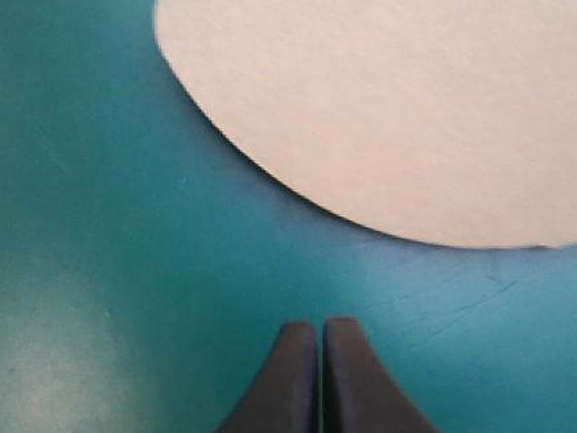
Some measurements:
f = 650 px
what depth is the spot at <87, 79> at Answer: Around 187 mm.
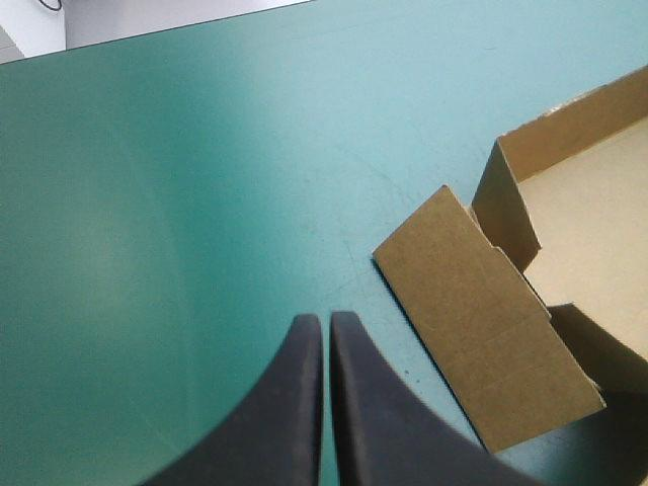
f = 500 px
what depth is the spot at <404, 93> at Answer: Around 532 mm.
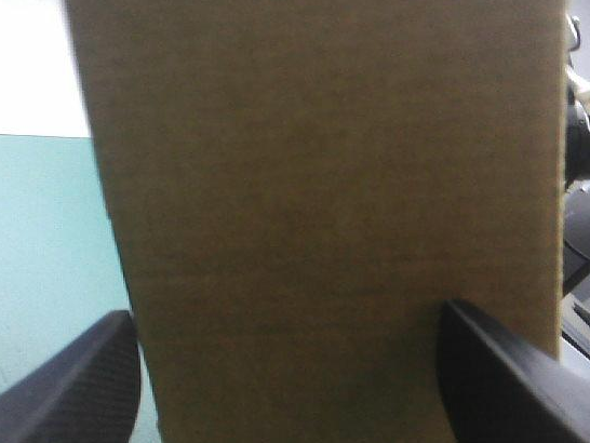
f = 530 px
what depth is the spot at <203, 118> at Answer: Around 109 mm.
